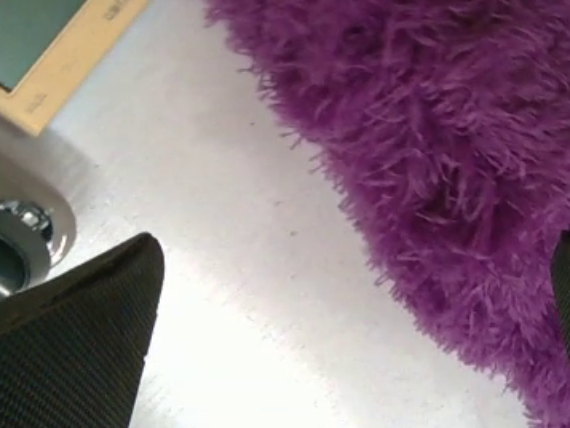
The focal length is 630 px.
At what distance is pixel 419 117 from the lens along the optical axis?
24.0 cm

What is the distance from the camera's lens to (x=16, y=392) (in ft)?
0.305

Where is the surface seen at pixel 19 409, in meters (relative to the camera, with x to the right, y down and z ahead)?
(-0.037, 0.027, 0.094)

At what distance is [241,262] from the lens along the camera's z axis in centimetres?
29.6

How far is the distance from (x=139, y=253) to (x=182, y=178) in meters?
0.142

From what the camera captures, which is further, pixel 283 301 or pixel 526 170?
pixel 283 301

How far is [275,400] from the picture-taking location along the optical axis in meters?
0.321

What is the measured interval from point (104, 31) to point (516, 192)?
174 mm

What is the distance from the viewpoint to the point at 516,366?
29.5 centimetres

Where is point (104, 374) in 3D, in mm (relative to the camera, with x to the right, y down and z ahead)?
(-33, 29, 122)

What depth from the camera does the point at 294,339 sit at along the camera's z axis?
313mm

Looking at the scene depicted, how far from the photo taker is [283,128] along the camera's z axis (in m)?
0.281

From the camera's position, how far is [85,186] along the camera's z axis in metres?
0.272

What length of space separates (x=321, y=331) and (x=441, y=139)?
0.394 feet

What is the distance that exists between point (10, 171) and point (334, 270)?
0.146m

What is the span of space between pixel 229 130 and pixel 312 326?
10.6cm

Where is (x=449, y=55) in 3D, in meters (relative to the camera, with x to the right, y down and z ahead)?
(0.063, -0.061, 0.231)

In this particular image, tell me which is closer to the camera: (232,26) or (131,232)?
(232,26)

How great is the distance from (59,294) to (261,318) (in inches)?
7.92

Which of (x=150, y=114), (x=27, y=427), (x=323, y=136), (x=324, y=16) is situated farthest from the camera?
(x=150, y=114)

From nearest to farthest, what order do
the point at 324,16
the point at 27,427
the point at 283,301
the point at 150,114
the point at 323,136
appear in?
the point at 27,427, the point at 324,16, the point at 323,136, the point at 150,114, the point at 283,301

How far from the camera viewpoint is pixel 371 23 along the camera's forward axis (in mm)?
216

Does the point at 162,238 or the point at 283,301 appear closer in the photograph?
the point at 162,238
